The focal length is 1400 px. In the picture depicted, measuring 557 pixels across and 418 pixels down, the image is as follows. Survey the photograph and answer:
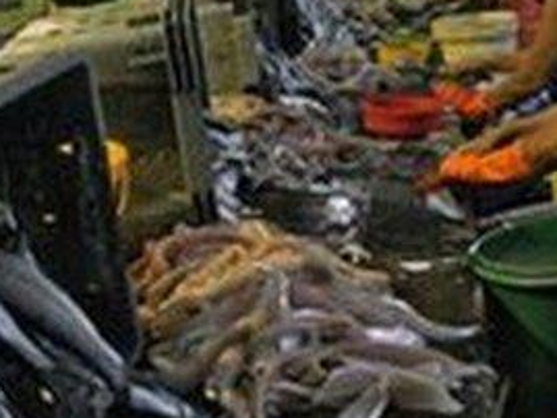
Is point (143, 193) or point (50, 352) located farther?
point (143, 193)

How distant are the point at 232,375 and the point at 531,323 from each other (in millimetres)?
788

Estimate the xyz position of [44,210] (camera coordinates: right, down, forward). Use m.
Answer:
(-0.51, 0.00, 3.08)

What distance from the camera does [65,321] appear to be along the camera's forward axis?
2860mm

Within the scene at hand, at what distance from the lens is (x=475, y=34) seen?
8423 millimetres

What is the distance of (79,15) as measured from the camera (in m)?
4.49

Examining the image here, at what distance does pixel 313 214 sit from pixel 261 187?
378 mm

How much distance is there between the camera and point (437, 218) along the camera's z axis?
4.71 metres

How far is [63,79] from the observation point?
9.98ft

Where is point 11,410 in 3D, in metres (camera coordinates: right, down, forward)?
(-0.48, 0.37, 2.56)

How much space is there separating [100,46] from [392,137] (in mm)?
2349

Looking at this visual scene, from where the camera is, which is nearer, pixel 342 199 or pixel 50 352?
pixel 50 352

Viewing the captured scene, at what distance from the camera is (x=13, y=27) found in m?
7.75

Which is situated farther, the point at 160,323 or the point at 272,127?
the point at 272,127

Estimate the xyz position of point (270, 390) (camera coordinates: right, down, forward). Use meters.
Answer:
(-0.02, 0.38, 2.92)

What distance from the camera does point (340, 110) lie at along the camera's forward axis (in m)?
6.36

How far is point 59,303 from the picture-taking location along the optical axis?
9.44ft

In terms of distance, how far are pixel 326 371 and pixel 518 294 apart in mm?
580

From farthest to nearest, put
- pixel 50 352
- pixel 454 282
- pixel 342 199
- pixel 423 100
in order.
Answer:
pixel 423 100
pixel 342 199
pixel 454 282
pixel 50 352

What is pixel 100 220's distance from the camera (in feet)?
10.3

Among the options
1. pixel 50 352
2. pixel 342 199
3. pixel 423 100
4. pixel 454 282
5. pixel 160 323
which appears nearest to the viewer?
pixel 50 352

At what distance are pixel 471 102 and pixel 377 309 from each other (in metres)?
3.05
